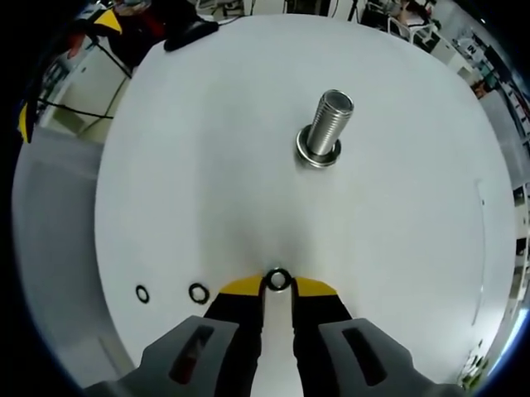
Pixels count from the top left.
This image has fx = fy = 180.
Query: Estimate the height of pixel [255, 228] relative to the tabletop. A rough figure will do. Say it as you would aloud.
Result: Zero centimetres
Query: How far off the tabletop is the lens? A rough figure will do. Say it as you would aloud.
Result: Thirteen centimetres
